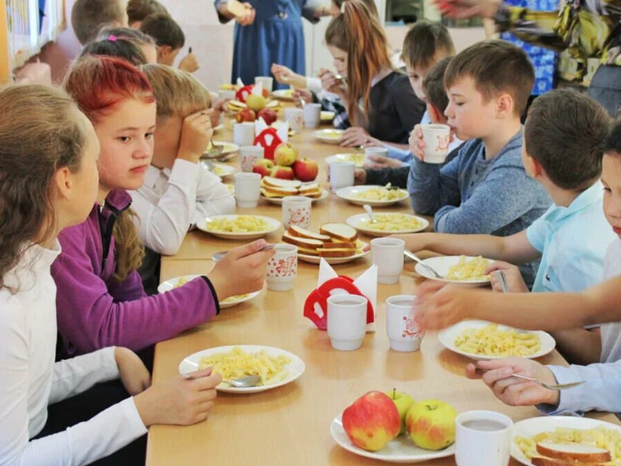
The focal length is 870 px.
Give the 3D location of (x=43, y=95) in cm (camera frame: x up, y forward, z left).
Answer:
(23, 148, 45)

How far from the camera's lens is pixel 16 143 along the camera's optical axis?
55.0 inches

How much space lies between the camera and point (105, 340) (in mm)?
1723

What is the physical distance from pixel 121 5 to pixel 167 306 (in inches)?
120

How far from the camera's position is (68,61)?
5747 millimetres

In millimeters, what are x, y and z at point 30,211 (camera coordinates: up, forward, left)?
(34, 1418, 456)

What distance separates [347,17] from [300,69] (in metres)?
2.44

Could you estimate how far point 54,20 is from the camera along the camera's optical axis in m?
5.86

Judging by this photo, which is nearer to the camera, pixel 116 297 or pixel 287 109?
pixel 116 297

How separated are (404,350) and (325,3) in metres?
5.58

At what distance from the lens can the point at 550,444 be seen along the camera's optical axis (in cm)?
120

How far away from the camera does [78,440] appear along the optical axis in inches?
54.8

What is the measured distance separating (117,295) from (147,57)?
1491 mm

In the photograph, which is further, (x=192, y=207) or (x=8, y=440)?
(x=192, y=207)

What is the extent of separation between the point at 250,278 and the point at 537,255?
854 mm

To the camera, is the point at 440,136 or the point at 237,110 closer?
the point at 440,136

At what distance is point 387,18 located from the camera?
25.2 ft

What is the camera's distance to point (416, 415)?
122cm

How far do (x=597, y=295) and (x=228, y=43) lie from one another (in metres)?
6.56

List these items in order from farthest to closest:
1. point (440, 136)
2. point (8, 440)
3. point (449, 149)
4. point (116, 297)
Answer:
point (449, 149) > point (440, 136) > point (116, 297) > point (8, 440)

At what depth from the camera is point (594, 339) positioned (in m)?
1.81

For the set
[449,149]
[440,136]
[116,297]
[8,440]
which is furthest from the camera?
[449,149]

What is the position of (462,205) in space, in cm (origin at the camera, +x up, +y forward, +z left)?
(8, 242, -43)
